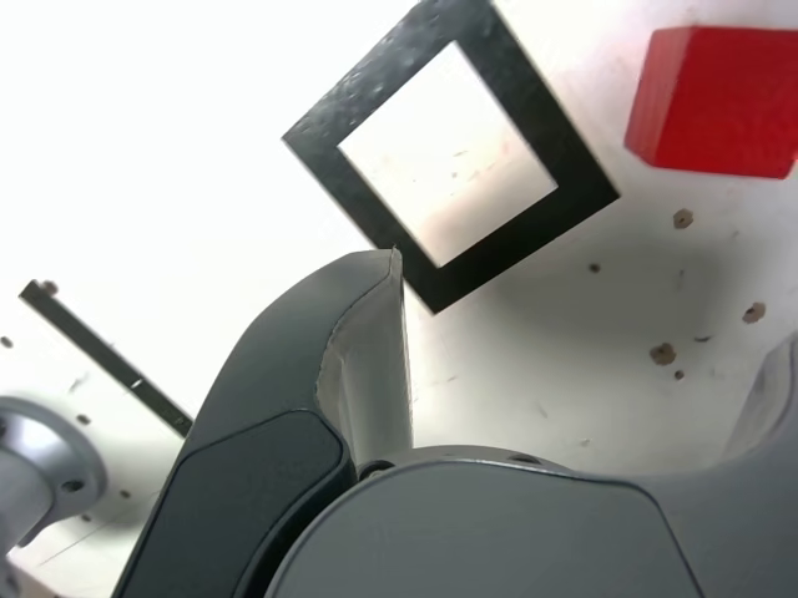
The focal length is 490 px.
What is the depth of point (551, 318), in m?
0.226
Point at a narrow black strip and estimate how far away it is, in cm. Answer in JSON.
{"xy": [106, 355], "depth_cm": 28.8}
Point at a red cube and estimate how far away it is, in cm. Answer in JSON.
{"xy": [717, 101], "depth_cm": 14.0}
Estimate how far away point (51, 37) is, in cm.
20.6
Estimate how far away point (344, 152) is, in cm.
20.7
